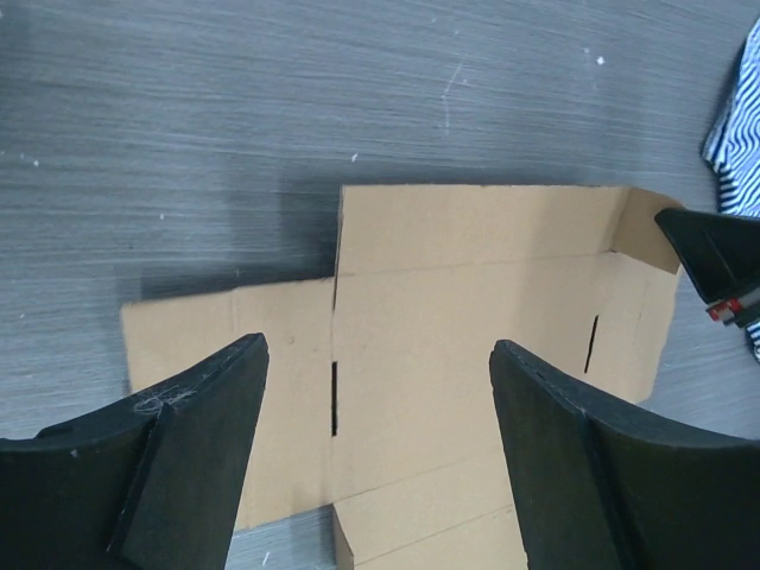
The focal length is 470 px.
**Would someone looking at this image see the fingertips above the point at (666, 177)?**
No.

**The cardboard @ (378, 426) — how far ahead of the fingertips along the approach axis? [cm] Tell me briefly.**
Looking down the gripper's axis, the fingertips are behind the cardboard @ (378, 426) by 5.8 centimetres.

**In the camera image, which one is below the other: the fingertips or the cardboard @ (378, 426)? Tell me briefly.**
The cardboard @ (378, 426) appears below the fingertips in the camera image.

